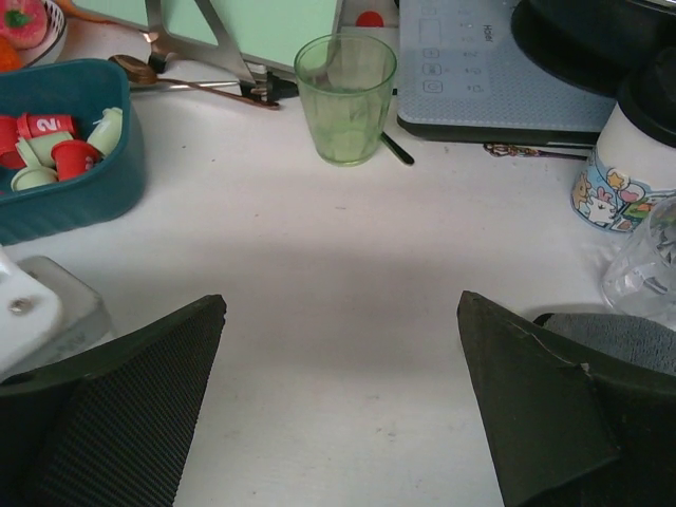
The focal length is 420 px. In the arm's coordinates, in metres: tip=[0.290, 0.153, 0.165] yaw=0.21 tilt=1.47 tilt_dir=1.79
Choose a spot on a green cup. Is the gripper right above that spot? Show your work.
Green cup: pixel (345, 71)
Going straight down, the gripper lands at: (345, 412)
Error right in the picture ≈ 0.004 m
Error up in the picture ≈ 0.281 m
Picture right, in the arm's axes = (cos(yaw), sin(yaw)) = (cos(0.21), sin(0.21)) = (0.978, 0.208)
Picture up, in the arm's axes = (-sin(yaw), cos(yaw)) = (-0.208, 0.978)
Move = error right × picture right + error up × picture up = 0.004 × (0.978, 0.208) + 0.281 × (-0.208, 0.978) = (-0.055, 0.276) m
Goal = tip + move = (0.290, 0.153) + (-0.055, 0.276) = (0.235, 0.429) m
Distance to move = √((-0.055)² + 0.276²) = 0.281 m
Lined up (within 0.02 m)? 0.281 ≥ 0.02, so no
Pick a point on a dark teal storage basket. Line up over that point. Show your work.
Dark teal storage basket: pixel (78, 89)
Going straight down, the gripper lands at: (345, 412)
Error right in the picture ≈ -0.257 m
Error up in the picture ≈ 0.288 m
Picture right, in the arm's axes = (cos(yaw), sin(yaw)) = (cos(0.21), sin(0.21)) = (0.978, 0.208)
Picture up, in the arm's axes = (-sin(yaw), cos(yaw)) = (-0.208, 0.978)
Move = error right × picture right + error up × picture up = -0.257 × (0.978, 0.208) + 0.288 × (-0.208, 0.978) = (-0.311, 0.228) m
Goal = tip + move = (0.290, 0.153) + (-0.311, 0.228) = (-0.021, 0.381) m
Distance to move = √((-0.311)² + 0.228²) = 0.386 m
Lined up before the move (within 0.02 m)? 0.386 ≥ 0.02, so no
